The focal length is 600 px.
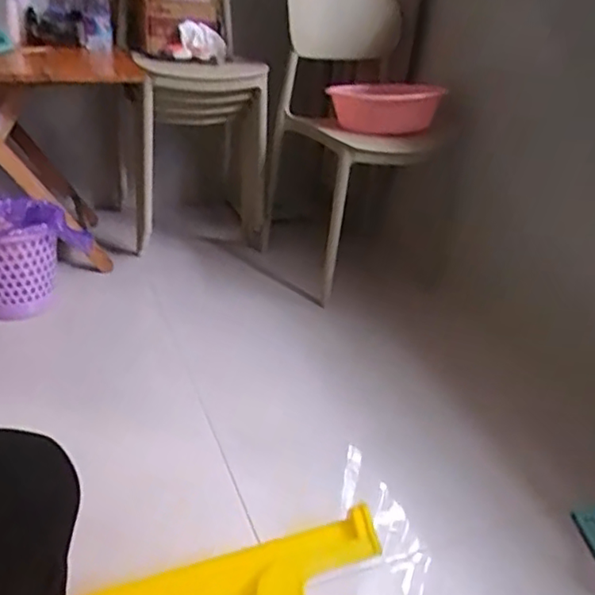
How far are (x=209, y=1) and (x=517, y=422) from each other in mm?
1291

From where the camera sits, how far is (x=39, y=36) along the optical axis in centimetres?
143.1

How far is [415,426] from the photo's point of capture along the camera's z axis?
5.080 ft

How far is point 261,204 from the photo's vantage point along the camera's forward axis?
1683 millimetres

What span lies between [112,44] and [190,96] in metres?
0.221

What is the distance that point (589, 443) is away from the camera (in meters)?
1.443

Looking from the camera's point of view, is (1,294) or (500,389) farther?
(500,389)

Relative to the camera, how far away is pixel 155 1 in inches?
55.33

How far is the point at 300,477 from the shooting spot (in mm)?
1628

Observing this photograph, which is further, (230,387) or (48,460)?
(230,387)

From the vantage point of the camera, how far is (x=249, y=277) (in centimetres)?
166.5

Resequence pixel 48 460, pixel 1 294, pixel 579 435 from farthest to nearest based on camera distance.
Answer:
pixel 579 435, pixel 1 294, pixel 48 460

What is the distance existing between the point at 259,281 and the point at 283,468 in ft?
1.698

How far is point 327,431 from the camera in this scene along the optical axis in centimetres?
161.7

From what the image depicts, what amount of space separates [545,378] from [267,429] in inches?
28.52

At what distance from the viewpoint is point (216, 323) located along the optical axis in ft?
5.453

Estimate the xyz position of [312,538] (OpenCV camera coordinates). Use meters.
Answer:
(0.014, 0.216, 0.537)

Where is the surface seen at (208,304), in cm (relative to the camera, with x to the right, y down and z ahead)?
(-24.9, 1.9, 166.5)

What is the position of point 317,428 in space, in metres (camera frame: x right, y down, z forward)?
(0.055, 0.355, 1.616)

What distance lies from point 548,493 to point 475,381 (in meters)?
0.335

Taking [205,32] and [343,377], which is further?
[343,377]

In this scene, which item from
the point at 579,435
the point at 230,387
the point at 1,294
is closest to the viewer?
the point at 1,294

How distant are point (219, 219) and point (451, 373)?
2.635 ft
